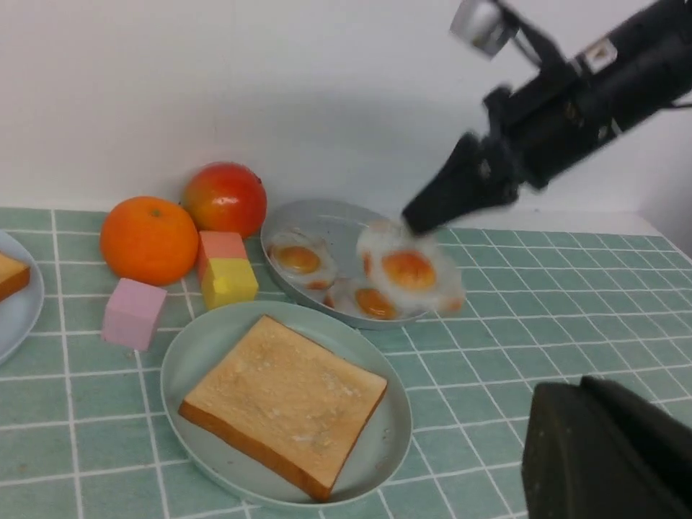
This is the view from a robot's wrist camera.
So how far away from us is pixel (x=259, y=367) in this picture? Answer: Approx. 47.1 cm
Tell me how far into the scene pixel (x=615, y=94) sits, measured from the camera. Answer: Approx. 38.4 cm
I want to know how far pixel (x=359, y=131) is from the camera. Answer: Approx. 66.6 cm
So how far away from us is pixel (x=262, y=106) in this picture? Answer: Approx. 60.5 cm
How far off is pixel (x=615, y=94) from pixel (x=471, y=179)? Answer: Approx. 9.4 cm
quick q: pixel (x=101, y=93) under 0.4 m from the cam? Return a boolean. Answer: False
